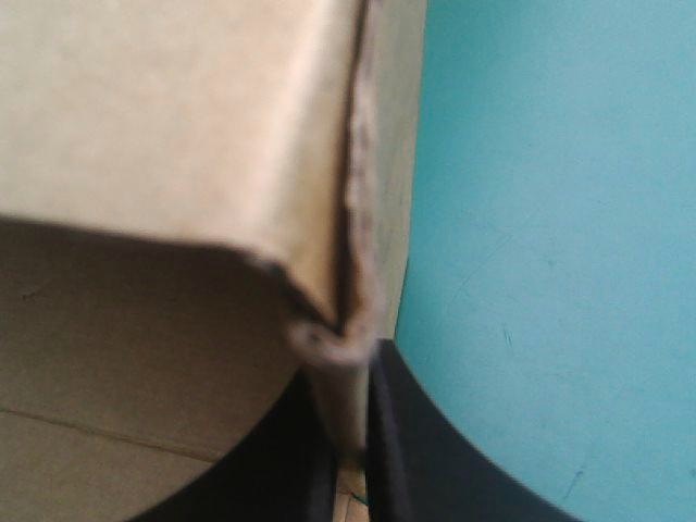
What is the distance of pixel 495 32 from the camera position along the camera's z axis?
28.4 cm

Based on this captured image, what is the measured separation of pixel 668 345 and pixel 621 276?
0.099 ft

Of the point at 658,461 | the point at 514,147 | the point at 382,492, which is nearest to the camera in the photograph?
the point at 382,492

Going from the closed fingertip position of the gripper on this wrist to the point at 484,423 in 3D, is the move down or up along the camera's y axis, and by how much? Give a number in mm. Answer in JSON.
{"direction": "down", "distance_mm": 39}

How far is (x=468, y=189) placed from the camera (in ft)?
0.813

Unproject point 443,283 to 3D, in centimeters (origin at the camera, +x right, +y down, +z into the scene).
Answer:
(4.1, 2.0, 23.1)

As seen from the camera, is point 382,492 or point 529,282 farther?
point 529,282

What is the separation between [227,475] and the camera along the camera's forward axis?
0.069m

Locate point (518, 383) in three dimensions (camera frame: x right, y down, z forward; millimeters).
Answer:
(66, 57, 208)

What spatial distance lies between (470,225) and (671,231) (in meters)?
0.080

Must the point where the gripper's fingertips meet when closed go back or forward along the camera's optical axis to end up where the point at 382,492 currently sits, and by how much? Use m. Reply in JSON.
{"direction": "back", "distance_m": 0.045}

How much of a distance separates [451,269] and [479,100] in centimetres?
9.1

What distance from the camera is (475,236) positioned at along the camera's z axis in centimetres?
23.7

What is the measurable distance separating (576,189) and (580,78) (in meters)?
0.062

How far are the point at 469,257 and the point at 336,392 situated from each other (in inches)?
5.92

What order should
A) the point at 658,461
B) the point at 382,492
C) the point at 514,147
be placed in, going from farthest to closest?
1. the point at 514,147
2. the point at 658,461
3. the point at 382,492

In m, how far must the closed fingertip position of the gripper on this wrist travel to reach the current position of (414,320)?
0.107

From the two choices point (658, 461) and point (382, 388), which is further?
point (658, 461)

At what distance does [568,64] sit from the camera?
0.267m

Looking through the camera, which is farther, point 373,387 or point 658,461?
point 658,461

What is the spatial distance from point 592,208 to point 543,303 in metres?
0.049

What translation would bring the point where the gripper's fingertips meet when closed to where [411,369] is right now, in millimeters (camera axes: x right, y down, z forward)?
(25, 22, 96)

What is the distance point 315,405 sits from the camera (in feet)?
0.292

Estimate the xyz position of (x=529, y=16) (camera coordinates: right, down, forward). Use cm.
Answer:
(9.5, -11.5, 28.4)

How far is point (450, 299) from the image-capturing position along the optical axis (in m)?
0.227

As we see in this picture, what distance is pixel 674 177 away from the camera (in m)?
0.231

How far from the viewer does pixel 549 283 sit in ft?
0.728
